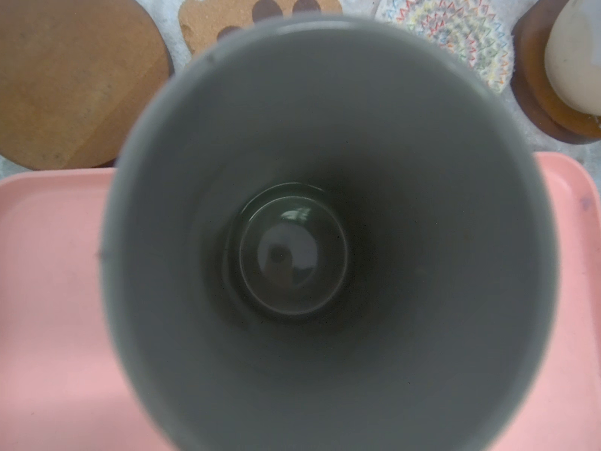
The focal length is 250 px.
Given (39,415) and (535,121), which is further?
(535,121)

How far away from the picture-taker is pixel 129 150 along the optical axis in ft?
0.157

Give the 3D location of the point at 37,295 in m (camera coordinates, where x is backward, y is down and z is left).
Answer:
(-0.138, 0.036, 0.143)

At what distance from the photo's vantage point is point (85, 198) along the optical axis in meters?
0.145

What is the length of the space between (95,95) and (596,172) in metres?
0.344

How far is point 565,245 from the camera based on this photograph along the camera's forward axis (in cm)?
17.8

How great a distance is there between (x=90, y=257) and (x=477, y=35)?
28.7 centimetres

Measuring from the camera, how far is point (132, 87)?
147 mm

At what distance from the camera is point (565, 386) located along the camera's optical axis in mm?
166

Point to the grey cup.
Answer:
[329,234]

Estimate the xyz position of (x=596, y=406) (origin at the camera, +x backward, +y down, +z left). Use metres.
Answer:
(-0.167, 0.114, -0.201)

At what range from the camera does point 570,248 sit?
17.8 centimetres

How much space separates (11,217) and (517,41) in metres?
0.341

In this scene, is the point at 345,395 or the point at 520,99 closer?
the point at 345,395

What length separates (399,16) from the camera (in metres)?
0.177

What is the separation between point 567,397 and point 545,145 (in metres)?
0.165

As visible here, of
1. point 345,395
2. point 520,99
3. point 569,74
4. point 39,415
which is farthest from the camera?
point 520,99

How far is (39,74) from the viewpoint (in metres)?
0.143
